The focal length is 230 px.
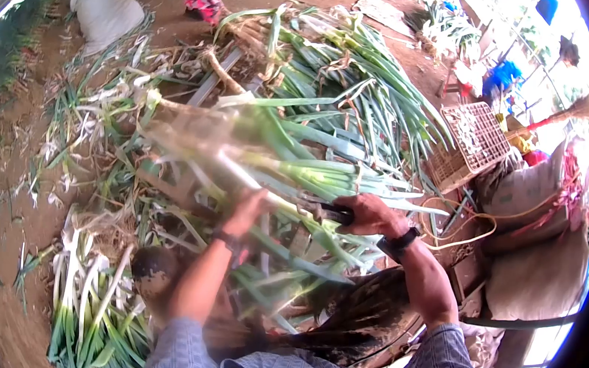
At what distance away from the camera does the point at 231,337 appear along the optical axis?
0.417m

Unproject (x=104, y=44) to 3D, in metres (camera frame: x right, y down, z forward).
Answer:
(-1.395, -1.023, 1.008)

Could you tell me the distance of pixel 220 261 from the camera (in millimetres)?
416

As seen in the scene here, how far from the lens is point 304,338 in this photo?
1.424 feet

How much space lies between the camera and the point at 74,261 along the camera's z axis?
0.549m

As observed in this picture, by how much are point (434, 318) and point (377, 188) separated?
1.332 ft

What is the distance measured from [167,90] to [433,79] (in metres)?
1.742

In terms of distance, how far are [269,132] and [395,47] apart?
1.454m

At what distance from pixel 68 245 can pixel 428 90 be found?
2.088 meters

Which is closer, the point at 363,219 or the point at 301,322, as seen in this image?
the point at 363,219

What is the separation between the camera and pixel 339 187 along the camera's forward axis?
0.600 m

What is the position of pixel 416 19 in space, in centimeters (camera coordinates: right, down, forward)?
(132.2, -158.2, 161.9)

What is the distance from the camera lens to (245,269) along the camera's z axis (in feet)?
2.654

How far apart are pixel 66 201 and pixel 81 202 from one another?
0.367 feet

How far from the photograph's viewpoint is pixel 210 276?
0.387 m

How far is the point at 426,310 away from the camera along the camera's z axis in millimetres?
328

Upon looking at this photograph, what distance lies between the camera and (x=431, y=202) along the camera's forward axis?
982 mm

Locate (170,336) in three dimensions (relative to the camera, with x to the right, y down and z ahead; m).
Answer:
(-0.162, 0.224, 0.235)

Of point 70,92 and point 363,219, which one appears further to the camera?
point 70,92

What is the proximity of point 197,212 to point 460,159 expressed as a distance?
1.072m
